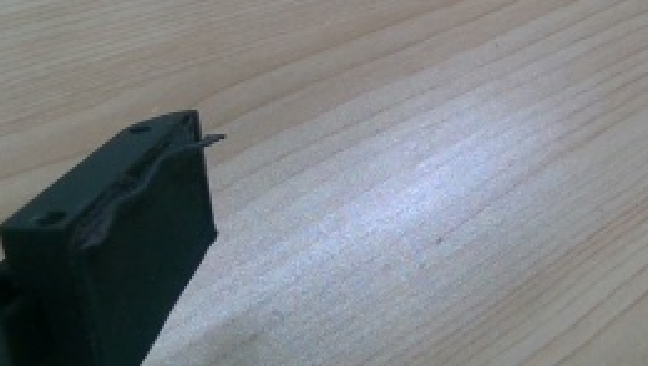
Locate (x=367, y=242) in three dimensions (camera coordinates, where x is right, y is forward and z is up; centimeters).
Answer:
(1.3, 15.5, -1.7)

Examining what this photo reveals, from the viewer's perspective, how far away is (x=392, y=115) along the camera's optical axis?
17.6 cm

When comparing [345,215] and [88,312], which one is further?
[345,215]

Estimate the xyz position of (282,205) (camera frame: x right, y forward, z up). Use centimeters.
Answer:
(-1.1, 15.9, -0.6)

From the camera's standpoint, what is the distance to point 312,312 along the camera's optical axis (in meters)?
0.145

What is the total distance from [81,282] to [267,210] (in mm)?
86

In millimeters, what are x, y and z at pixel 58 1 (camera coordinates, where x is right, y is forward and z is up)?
(-86, 187, 60)

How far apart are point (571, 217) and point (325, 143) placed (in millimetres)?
81

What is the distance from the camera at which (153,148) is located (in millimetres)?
90

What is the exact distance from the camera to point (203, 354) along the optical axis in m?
0.138

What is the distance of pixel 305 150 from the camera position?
0.549 feet

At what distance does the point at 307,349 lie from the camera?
14.0 centimetres

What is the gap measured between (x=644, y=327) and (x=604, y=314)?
0.041ft

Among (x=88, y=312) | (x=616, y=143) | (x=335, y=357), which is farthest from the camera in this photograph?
(x=616, y=143)

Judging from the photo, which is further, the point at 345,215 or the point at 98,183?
the point at 345,215

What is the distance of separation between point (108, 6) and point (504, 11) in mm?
144

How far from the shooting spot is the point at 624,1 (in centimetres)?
21.6

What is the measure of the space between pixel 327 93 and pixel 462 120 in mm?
46

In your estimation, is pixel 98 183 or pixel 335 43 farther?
pixel 335 43

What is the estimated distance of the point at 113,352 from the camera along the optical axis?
80 millimetres

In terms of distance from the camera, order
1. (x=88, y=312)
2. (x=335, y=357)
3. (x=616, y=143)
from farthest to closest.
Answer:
(x=616, y=143)
(x=335, y=357)
(x=88, y=312)

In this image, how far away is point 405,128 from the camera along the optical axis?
0.572 feet

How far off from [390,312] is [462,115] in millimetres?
72
